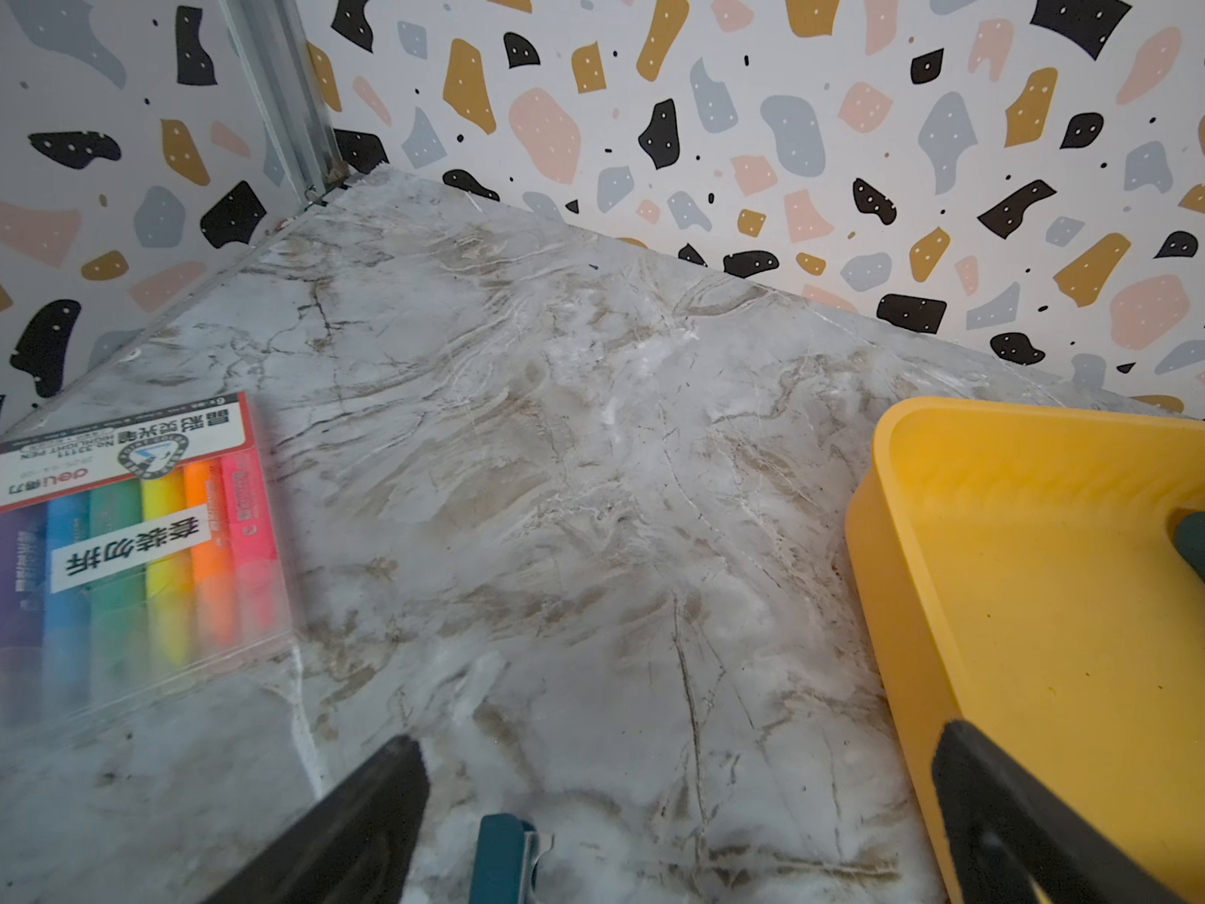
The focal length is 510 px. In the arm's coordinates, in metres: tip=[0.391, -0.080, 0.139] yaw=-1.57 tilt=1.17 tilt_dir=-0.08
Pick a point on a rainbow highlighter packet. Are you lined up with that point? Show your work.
Rainbow highlighter packet: at (138, 585)
Spot straight below the gripper: (606, 840)
Offset right in the image ≈ -0.191 m
Offset up in the image ≈ 0.073 m
Image right, in the arm's axes = (cos(yaw), sin(yaw)) = (cos(-1.57), sin(-1.57)) = (0.001, -1.000)
Image up, in the arm's axes = (-sin(yaw), cos(yaw)) = (1.000, 0.001)
Move = offset right × image right + offset up × image up = -0.191 × (0.001, -1.000) + 0.073 × (1.000, 0.001) = (0.073, 0.191) m
Target = tip + move = (0.391, -0.080) + (0.073, 0.191) = (0.464, 0.111) m
Length of the move = √(0.073² + 0.191²) = 0.204 m
Lined up (within 0.02 m)? 0.204 ≥ 0.02, so no
